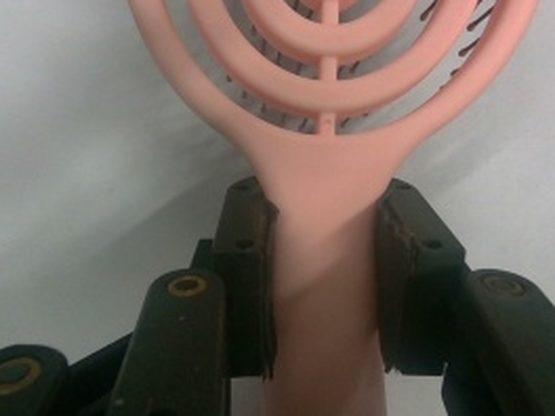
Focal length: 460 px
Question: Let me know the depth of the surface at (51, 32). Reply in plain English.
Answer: The depth of the surface at (51, 32) is 12 cm.

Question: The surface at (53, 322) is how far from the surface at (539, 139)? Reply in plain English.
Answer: The vector from the surface at (539, 139) to the surface at (53, 322) has a length of 14 cm.

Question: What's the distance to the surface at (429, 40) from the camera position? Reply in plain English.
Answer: Seen from the camera, the surface at (429, 40) lies at a depth of 7 cm.

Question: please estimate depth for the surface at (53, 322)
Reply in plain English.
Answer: The surface at (53, 322) lies at roughly 12 cm from the camera.

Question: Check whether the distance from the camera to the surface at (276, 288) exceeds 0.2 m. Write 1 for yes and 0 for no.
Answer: 0

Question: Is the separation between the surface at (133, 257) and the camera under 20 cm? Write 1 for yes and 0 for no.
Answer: 1

